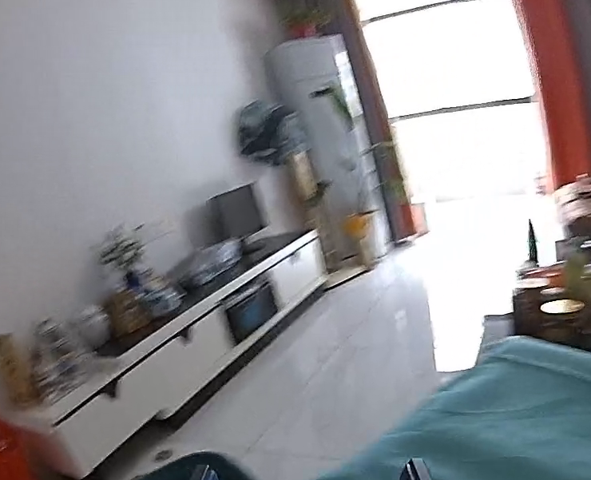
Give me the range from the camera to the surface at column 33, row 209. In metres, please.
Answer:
1.83 metres.
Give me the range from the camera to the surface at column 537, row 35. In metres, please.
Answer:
2.84 metres.
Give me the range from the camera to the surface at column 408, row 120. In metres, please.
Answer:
3.70 metres.
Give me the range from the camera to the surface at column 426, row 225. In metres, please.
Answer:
3.76 metres.
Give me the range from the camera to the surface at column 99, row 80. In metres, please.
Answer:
2.21 metres.
